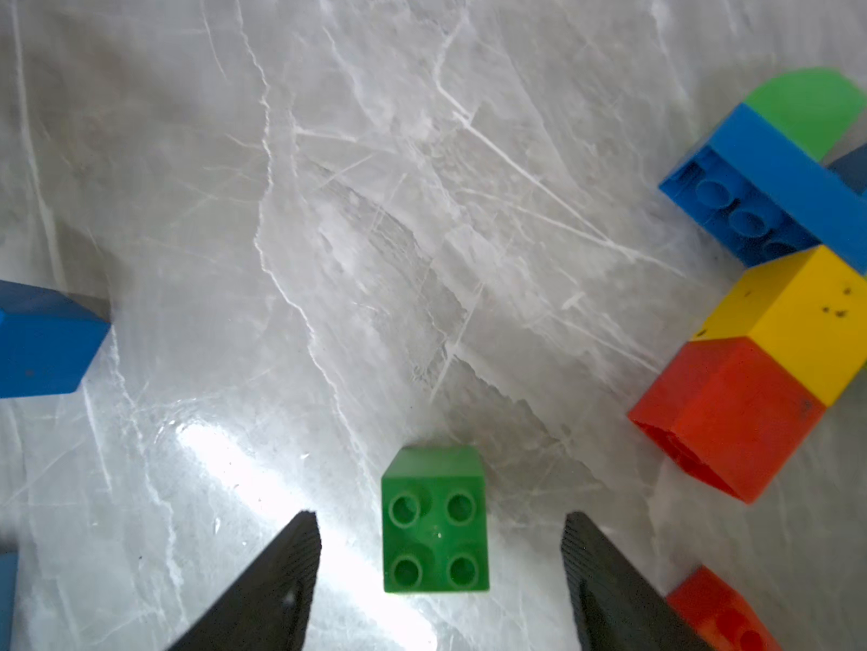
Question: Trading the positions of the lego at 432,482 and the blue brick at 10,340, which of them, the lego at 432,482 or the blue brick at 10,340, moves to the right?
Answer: The blue brick.

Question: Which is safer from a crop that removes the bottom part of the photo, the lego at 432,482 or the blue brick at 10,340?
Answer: The blue brick.

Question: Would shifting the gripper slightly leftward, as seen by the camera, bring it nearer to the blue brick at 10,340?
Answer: Yes.

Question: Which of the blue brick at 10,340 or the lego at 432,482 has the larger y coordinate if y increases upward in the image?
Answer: The blue brick.

